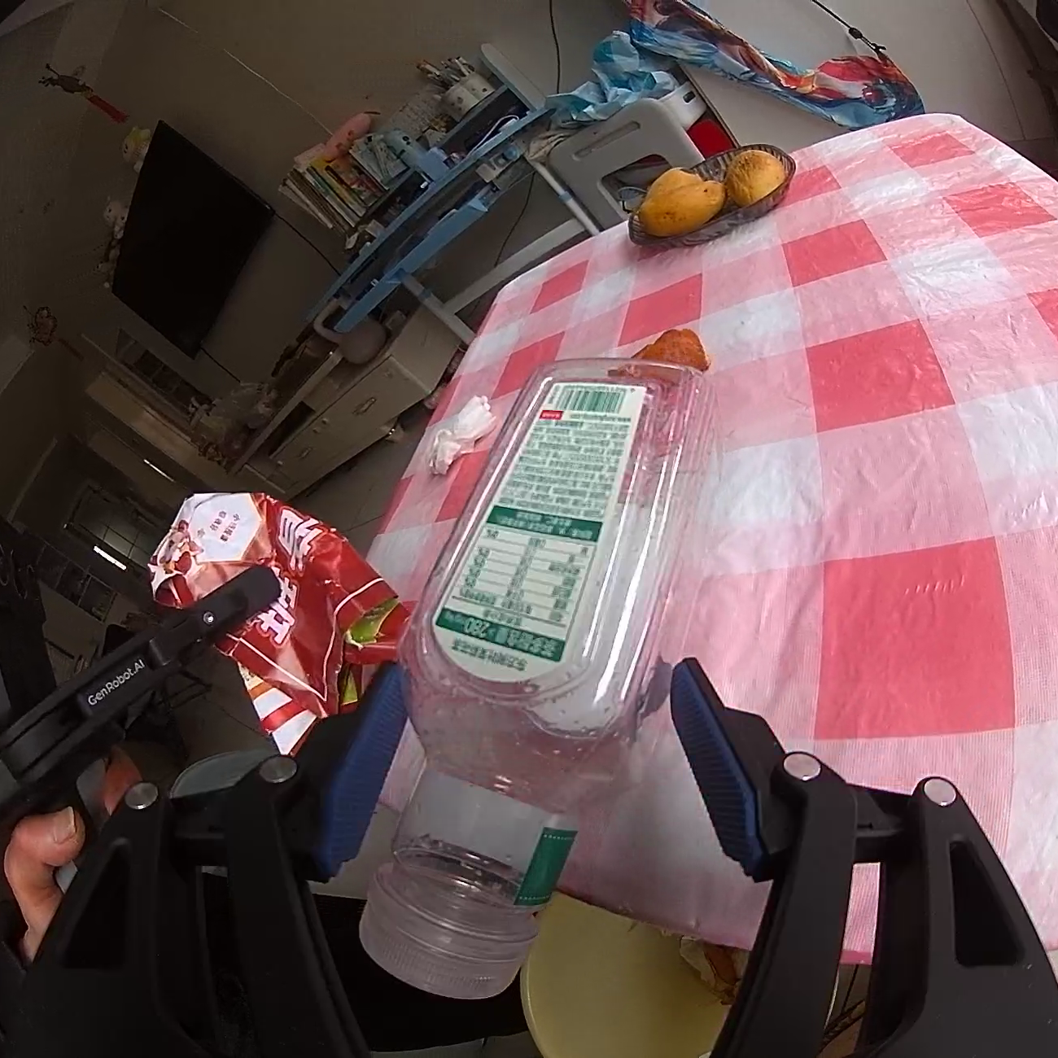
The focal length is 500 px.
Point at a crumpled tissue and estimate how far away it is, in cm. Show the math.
Location: (462, 431)
Edge pixels: (426, 463), (491, 408)
Apparent size = sqrt((491 - 426)^2 + (463 - 408)^2) = 85 px
Real size: about 5.6 cm
Distance = focal length * real size / apparent size = 500 * 5.6 / 85 = 32.9 cm
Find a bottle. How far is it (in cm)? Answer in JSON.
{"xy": [556, 570], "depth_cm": 11.8}
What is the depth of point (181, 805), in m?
0.064
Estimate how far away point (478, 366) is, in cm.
40.4
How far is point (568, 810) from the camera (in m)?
0.108
